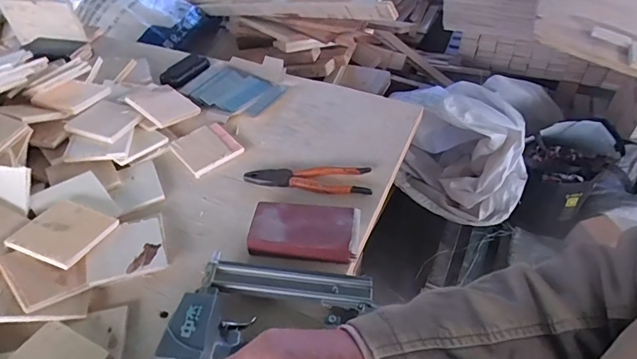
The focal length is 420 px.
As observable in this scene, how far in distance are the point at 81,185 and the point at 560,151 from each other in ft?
3.793

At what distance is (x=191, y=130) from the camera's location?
0.764 metres

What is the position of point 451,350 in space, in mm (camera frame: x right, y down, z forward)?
(90, 117, 284)

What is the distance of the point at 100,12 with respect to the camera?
135.3 centimetres

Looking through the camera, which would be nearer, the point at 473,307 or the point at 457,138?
the point at 473,307

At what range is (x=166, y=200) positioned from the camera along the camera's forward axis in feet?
2.103

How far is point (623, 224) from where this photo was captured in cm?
105.2

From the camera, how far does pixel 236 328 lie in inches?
18.46

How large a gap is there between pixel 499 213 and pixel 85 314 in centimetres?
95.7

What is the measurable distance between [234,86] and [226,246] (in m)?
0.379

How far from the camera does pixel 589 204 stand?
3.699ft

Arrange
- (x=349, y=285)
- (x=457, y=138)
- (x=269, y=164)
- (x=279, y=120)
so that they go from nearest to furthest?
(x=349, y=285) < (x=269, y=164) < (x=279, y=120) < (x=457, y=138)

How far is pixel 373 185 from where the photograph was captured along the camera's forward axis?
2.130ft

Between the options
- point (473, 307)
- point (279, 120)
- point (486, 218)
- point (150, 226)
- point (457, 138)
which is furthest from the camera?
point (457, 138)

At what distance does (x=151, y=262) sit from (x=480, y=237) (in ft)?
3.063

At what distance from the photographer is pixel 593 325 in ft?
0.945

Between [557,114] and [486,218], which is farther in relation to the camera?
[557,114]

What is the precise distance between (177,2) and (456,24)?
3.591 feet

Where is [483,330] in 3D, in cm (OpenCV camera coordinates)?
(11.7, 10.6, 29.5)

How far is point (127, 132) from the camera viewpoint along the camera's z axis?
2.331 ft

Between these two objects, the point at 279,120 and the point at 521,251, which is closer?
the point at 279,120

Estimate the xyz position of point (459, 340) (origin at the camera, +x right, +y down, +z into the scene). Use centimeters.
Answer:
(9.8, 11.1, 28.9)

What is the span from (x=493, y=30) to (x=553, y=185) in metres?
0.835
